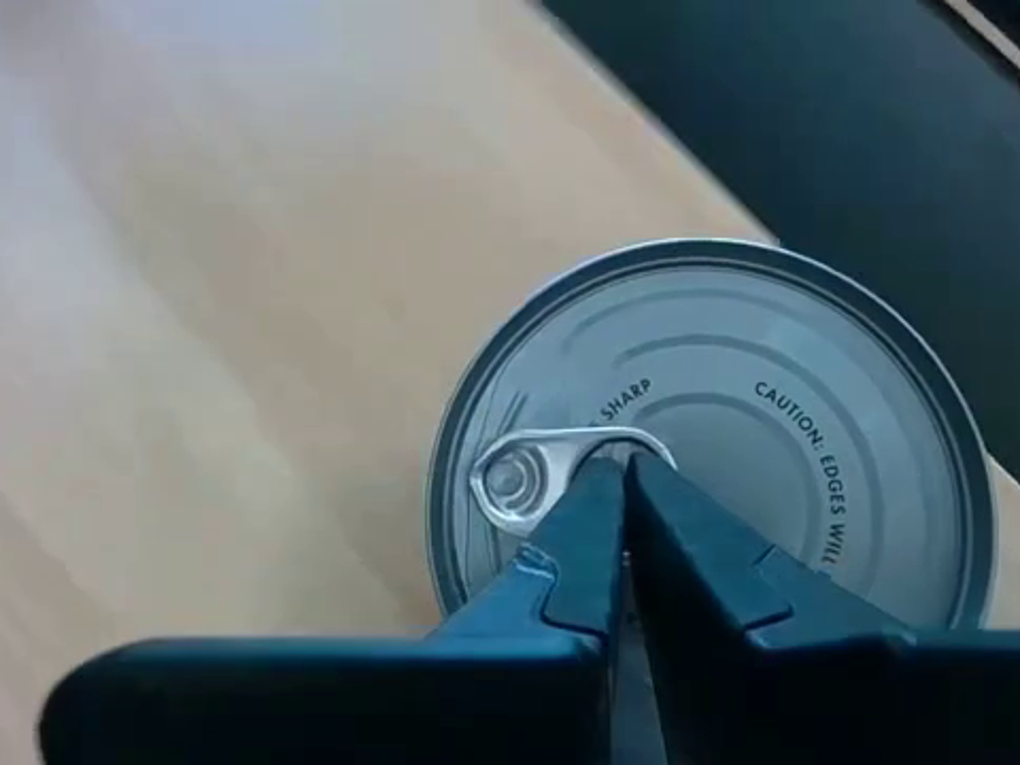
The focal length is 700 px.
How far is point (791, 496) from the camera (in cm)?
12.2
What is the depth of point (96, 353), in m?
0.213
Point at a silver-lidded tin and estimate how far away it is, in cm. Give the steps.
Position in the image: (706, 341)
Endpoints: (442, 421), (978, 438)
Span in the image = √((978 - 442)² + (438 - 421)²) = 536 px
Real span ≈ 9.5 cm
Distance = focal length × real span / span in the image = 700 × 9.5 / 536 = 12.4 cm
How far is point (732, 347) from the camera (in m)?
0.123
